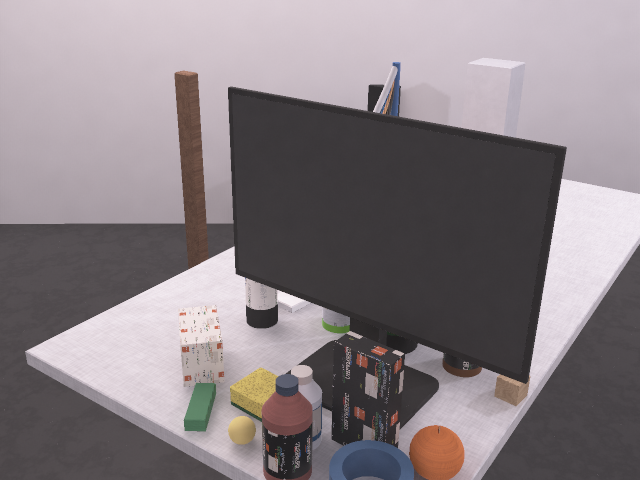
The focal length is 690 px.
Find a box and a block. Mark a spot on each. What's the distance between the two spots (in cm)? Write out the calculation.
Box: pixel (201, 345), depth ≈ 109.1 cm
Block: pixel (200, 407), depth ≈ 103.4 cm
Gap in the image plane ≈ 8.5 cm
Depth gap = 109.1 - 103.4 = 5.7 cm
Distance = √(gap in the image plane² + depth gap²) = √(8.5² + 5.7²) = 10.2 cm
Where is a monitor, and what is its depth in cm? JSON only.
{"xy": [396, 229], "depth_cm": 97.5}
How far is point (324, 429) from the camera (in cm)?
102.5
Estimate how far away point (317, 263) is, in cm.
108.8
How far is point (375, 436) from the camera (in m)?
0.94
